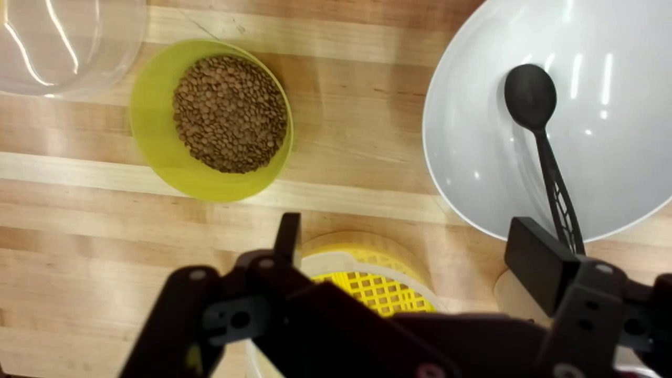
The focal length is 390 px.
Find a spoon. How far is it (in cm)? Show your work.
Position in the image: (543, 147)
Endpoints: (524, 65), (554, 223)
Apparent size = sqrt((554 - 524)^2 + (223 - 65)^2) = 161 px
Actual size: about 11.5 cm
Distance from the camera = focal length * actual size / apparent size = 390 * 11.5 / 161 = 27.9 cm
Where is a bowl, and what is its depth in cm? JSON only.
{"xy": [622, 147], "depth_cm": 27.5}
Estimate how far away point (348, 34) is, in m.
0.289
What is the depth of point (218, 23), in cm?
29.3
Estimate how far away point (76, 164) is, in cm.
34.8
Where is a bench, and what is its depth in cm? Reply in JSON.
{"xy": [357, 126], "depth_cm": 31.5}
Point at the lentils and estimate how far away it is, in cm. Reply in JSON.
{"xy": [231, 115], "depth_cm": 30.5}
